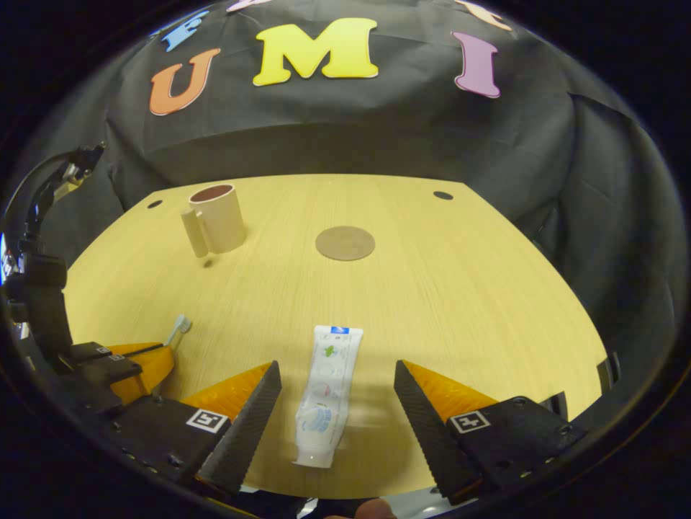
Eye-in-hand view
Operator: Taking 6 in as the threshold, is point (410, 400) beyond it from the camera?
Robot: No.
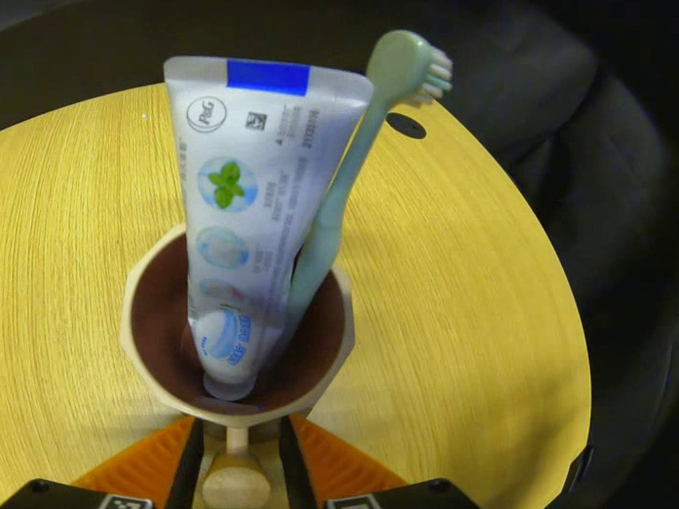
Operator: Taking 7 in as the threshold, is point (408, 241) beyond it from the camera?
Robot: Yes.
